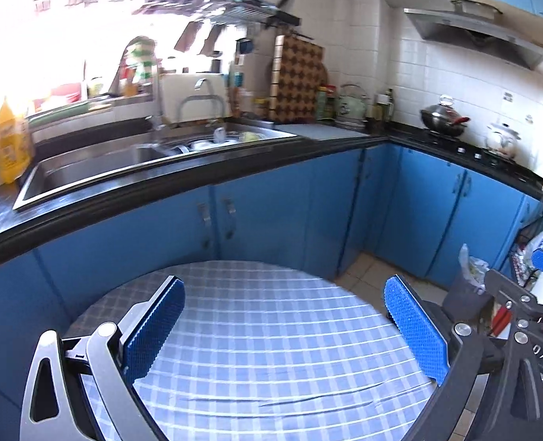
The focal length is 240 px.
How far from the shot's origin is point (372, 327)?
360mm

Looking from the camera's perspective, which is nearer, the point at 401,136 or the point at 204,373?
the point at 204,373

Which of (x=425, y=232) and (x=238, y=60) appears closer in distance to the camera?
(x=238, y=60)

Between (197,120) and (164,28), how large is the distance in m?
0.417

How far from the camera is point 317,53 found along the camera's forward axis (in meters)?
1.029

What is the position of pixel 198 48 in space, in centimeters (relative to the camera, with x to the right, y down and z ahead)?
(-30.5, -68.9, 77.6)

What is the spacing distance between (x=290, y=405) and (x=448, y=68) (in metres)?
1.982

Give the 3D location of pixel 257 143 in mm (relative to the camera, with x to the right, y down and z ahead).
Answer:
(-38, -204, 631)

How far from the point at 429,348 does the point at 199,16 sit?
3.348ft

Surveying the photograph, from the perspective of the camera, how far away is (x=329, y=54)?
133.0 cm

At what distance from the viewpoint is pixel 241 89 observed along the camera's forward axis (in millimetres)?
983

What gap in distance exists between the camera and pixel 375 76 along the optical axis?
133.3 centimetres

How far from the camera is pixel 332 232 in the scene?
41.13 inches

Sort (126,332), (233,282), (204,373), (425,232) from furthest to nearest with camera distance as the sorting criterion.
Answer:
(425,232)
(233,282)
(204,373)
(126,332)

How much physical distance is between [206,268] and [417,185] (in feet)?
3.853

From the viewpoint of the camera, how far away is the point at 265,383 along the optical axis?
0.277 metres

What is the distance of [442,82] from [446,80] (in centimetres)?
3.1

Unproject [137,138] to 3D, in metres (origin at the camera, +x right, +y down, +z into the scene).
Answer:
(-0.488, -0.291, 0.754)

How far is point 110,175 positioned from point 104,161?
1.279 feet

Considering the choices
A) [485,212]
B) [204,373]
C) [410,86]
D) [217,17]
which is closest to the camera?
[204,373]

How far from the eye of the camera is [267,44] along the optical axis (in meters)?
1.008

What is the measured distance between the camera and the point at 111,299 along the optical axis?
1.200 ft

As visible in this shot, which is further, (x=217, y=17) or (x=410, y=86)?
(x=410, y=86)
